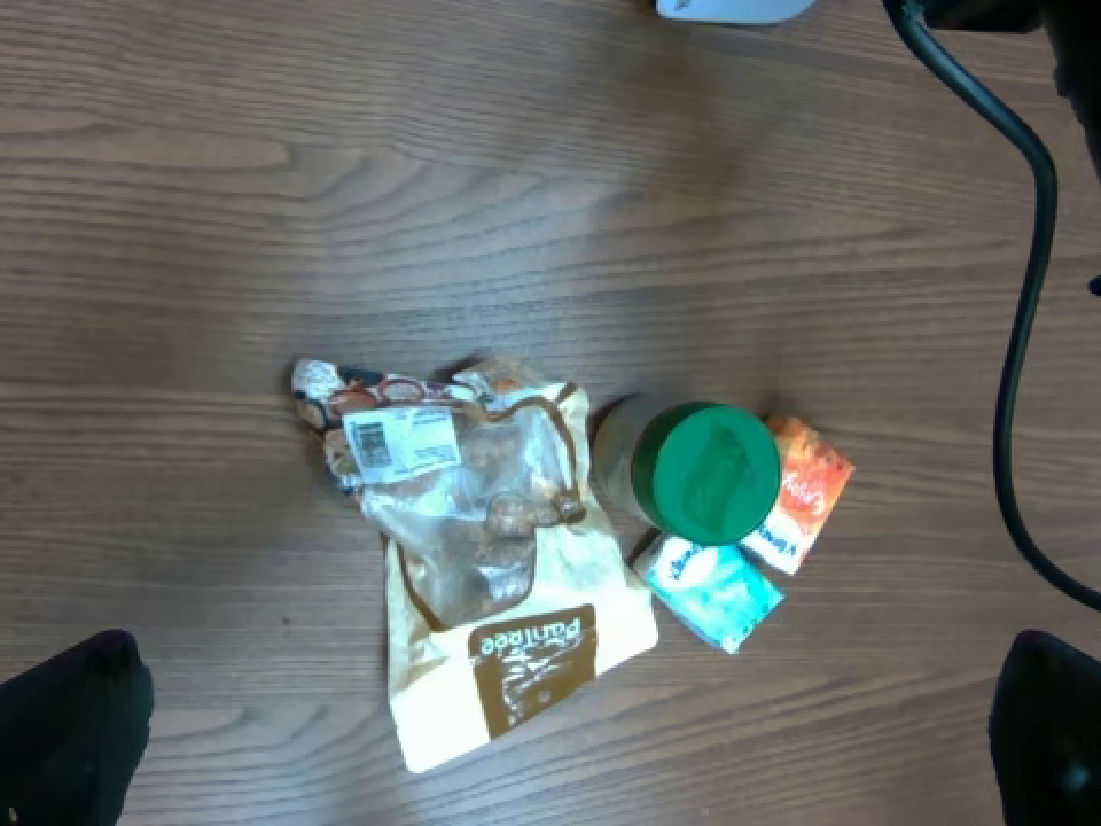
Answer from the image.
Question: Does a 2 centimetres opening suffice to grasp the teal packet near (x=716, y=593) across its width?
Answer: No.

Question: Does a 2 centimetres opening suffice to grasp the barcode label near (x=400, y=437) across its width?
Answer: No.

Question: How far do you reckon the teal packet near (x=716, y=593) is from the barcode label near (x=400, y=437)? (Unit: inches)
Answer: roughly 7.7 inches

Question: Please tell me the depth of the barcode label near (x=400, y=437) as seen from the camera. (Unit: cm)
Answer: Its depth is about 34.6 centimetres.

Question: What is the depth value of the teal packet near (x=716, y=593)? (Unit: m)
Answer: It's 0.408 metres away.

